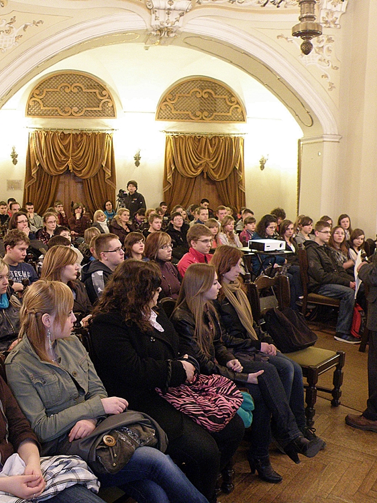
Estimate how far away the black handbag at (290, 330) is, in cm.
333.4
